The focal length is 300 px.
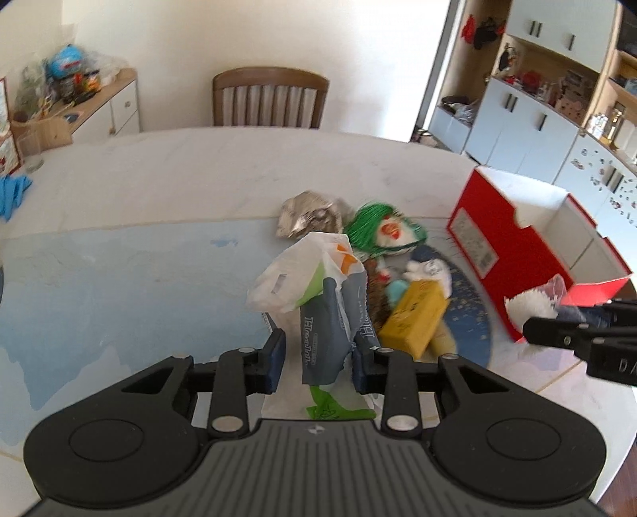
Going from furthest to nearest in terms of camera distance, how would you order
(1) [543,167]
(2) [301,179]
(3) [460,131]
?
(3) [460,131] > (1) [543,167] > (2) [301,179]

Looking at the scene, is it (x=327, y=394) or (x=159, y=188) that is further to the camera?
(x=159, y=188)

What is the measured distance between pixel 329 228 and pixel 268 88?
0.987m

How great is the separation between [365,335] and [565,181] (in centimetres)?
225.3

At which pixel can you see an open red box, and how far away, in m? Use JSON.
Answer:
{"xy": [497, 247], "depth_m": 0.314}

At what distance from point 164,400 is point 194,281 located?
235 millimetres

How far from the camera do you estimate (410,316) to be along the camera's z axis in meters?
0.244

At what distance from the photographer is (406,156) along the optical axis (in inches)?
22.76

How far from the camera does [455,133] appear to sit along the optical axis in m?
2.515

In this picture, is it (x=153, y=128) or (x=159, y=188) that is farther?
(x=153, y=128)

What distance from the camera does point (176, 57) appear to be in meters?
0.857

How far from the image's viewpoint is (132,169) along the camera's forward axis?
0.411m

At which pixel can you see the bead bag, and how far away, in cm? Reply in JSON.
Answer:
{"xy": [527, 304], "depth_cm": 16.3}

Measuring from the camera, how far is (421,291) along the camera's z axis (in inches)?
10.26

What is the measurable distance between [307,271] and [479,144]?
2.784 meters

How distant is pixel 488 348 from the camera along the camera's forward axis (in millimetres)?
278

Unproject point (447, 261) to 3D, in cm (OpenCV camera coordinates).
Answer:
(17.4, -0.5, 36.6)

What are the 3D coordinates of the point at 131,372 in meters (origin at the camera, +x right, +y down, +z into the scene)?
(-0.156, 0.091, 0.206)

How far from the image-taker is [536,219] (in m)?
0.444
